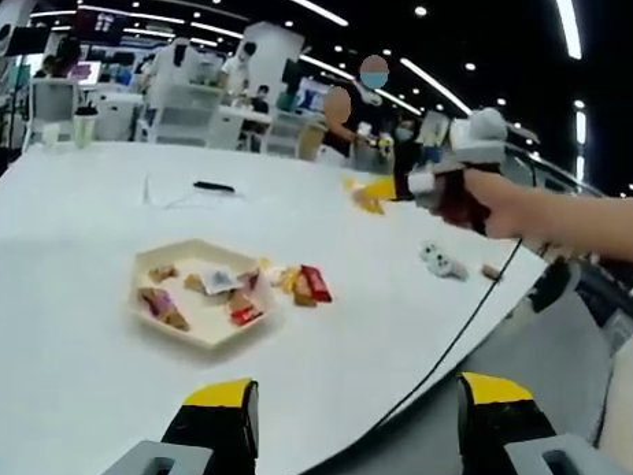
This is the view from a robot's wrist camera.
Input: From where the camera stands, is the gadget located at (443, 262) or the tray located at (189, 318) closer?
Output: the tray
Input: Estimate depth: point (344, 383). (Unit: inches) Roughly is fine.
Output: 13 inches
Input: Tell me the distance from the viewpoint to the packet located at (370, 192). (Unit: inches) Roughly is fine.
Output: 14 inches
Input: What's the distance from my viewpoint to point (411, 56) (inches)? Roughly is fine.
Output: 173 inches
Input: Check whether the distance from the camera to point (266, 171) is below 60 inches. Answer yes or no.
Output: yes
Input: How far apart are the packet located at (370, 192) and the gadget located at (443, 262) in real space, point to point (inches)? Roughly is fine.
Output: 17 inches
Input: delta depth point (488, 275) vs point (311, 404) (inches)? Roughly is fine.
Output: 21 inches
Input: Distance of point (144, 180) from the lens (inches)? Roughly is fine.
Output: 27 inches
